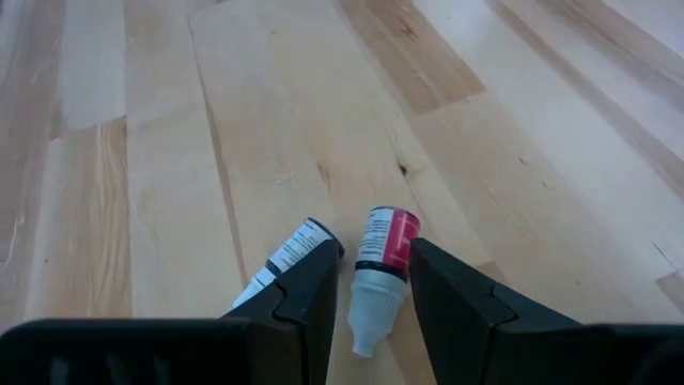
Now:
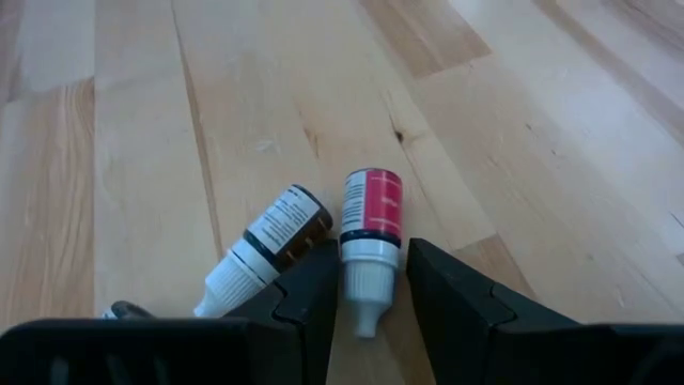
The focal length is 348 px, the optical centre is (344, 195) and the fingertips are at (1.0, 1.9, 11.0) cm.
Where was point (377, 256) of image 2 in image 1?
[388, 289]
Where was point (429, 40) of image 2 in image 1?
[428, 77]
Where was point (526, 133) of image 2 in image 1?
[519, 166]
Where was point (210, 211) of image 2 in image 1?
[233, 241]
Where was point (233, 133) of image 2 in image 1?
[253, 168]
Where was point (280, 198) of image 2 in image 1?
[297, 231]
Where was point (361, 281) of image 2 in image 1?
[372, 310]
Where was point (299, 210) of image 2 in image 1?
[314, 241]
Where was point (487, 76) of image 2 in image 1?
[483, 112]
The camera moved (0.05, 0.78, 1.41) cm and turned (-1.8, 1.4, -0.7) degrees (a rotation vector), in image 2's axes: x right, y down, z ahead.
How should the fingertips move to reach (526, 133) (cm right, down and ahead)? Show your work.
In image 1: (519, 166)
Lens distortion: small
With the camera's turn undone = (519, 166) rotated by (1.8, -1.4, 0.7) degrees = (509, 157)
Disparity in y = 157 - 133 = 24 px
Pixels from centre = 157 - 195 = -38 px
Depth = (focal length * move down - pixels from centre * move ahead) / disparity = (348 * 0.78 - (-38) * 1.41) / 24 = (271.44 - (-53.58)) / 24 = 325.02 / 24 = 13.5 cm
Right of the camera = (x - centre x) * depth / focal length = (526 - 344) * 13.5 / 348 = 7.1 cm
Down from the camera = (y - centre y) * depth / focal length = (133 - 195) * 13.5 / 348 = -2.4 cm
Offset = (right, down, depth) - fingertips = (7.1, -2.4, 13.5) - (1.0, 1.9, 11.0) = (6.1, -4.3, 2.5) cm
Between the fingers? no
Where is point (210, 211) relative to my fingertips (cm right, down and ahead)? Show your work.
In image 1: (233, 241)
Lens distortion: small
With the camera's turn undone = (233, 241) rotated by (1.8, -1.4, 0.7) degrees = (223, 229)
Disparity in y = 229 - 211 = 18 px
Pixels from centre = 229 - 195 = 34 px
Depth = (focal length * move down - pixels from centre * move ahead) / disparity = (348 * 0.78 - 34 * 1.41) / 18 = (271.44 - 47.94) / 18 = 223.5 / 18 = 12.4 cm
Right of the camera = (x - centre x) * depth / focal length = (210 - 344) * 12.4 / 348 = -4.8 cm
Down from the camera = (y - centre y) * depth / focal length = (211 - 195) * 12.4 / 348 = 0.6 cm
Offset = (right, down, depth) - fingertips = (-4.8, 0.6, 12.4) - (1.0, 1.9, 11.0) = (-5.8, -1.3, 1.4) cm
Between the fingers? no
